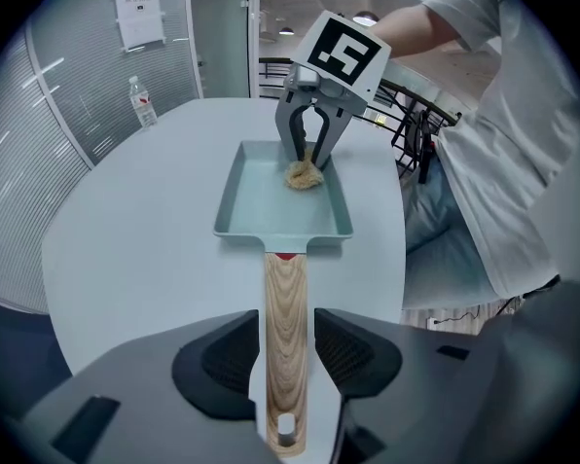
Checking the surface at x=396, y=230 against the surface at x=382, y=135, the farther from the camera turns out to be the surface at x=382, y=135.
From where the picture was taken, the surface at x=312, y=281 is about 0.168 m away.
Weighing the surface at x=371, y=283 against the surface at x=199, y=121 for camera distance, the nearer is the surface at x=371, y=283.
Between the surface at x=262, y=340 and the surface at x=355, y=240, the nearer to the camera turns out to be the surface at x=262, y=340.
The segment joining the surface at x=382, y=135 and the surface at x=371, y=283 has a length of 0.494 m.
